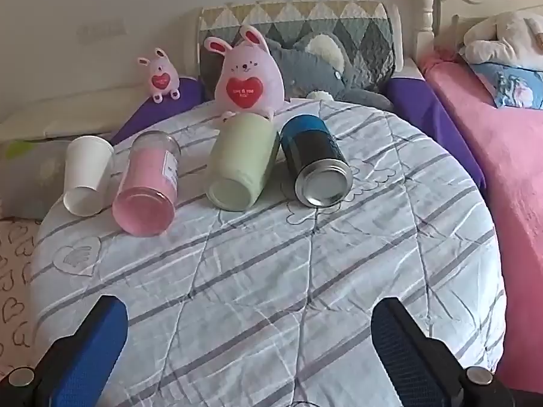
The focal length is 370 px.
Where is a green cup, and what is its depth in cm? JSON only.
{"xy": [246, 148], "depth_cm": 41.2}
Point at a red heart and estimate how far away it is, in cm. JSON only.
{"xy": [246, 93], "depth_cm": 56.2}
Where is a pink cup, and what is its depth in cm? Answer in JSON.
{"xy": [146, 199], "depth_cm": 37.5}
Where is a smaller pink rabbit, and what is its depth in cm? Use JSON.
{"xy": [163, 77], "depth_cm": 107.8}
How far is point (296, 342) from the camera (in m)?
0.278
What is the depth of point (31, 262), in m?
0.394
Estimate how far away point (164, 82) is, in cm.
108.3
